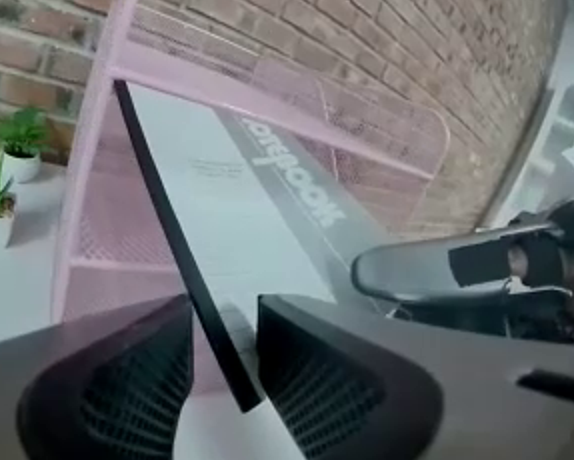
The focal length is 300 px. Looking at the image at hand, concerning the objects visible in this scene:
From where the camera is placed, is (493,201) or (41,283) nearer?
(41,283)

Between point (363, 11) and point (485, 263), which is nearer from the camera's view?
point (485, 263)

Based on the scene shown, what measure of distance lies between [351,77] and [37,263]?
0.706 metres

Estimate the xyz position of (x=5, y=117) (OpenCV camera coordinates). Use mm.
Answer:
(-424, -150, 310)

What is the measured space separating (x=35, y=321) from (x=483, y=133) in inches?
67.89

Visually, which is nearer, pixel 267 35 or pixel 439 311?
pixel 439 311

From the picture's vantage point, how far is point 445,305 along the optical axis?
5.67 inches

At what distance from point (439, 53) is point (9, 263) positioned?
3.648 feet

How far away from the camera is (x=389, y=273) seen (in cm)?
15.0

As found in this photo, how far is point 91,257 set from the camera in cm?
11.2

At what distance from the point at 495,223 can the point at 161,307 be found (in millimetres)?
2440

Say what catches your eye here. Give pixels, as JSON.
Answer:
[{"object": "organizer", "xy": [97, 225]}, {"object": "notebook", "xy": [251, 185]}]

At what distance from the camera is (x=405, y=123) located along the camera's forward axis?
234 millimetres

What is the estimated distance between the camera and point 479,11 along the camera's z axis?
0.828 meters

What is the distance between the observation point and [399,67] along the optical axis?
73.7 centimetres

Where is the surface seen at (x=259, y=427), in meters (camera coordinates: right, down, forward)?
(-0.018, 0.180, 0.266)

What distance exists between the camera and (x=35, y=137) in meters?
0.312

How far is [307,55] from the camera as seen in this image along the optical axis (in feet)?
1.822
